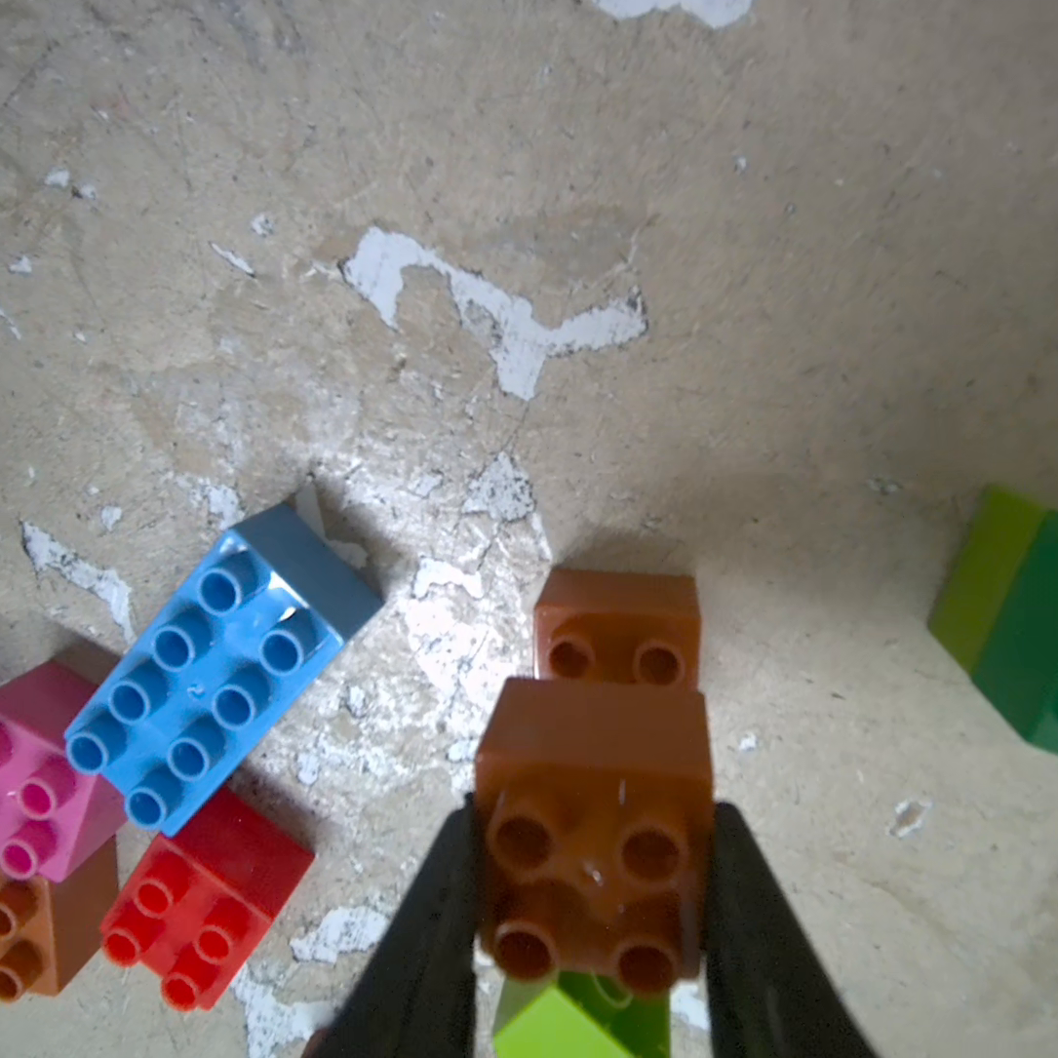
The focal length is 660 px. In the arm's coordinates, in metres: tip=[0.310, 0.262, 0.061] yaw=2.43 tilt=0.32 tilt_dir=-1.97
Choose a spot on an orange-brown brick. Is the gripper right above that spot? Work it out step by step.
Orange-brown brick: at (592, 760)
Where the gripper would land: (587, 846)
Offset right in the picture ≈ 0.001 m
Offset up in the picture ≈ 0.016 m
Picture right, in the arm's axes = (cos(yaw), sin(yaw)) = (cos(2.43), sin(2.43)) = (-0.757, 0.653)
Picture up, in the arm's axes = (-sin(yaw), cos(yaw)) = (-0.653, -0.757)
Move = offset right × picture right + offset up × picture up = 0.001 × (-0.757, 0.653) + 0.016 × (-0.653, -0.757) = (-0.011, -0.011) m
New position = tip + move = (0.310, 0.262) + (-0.011, -0.011) = (0.299, 0.251) m
Length of the move = √((-0.011)² + (-0.011)²) = 0.016 m
Lined up (within 0.02 m)? 0.016 < 0.02, so yes
